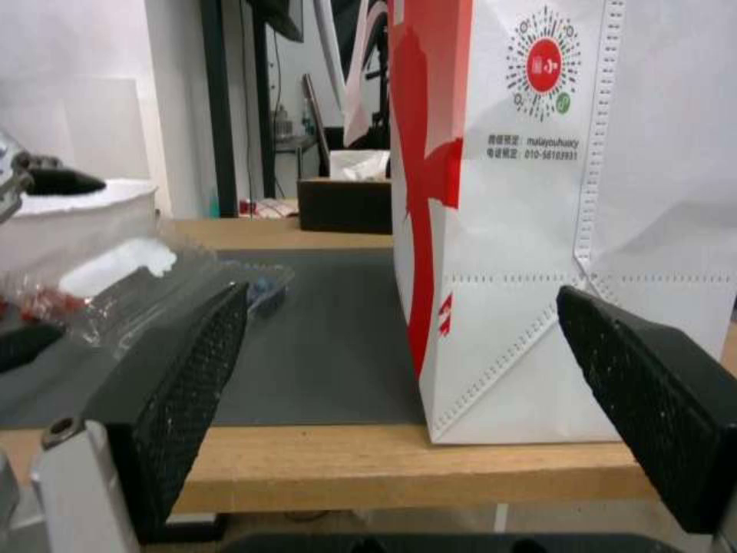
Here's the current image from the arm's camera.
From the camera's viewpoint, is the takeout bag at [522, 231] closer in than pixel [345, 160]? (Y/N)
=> Y.
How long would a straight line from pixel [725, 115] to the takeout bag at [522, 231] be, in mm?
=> 114 mm.
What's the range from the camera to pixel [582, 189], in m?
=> 0.210 m.
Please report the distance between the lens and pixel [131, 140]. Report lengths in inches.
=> 30.4 in.
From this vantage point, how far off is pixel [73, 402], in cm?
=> 30.8 cm.
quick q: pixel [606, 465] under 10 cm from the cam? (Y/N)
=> N.
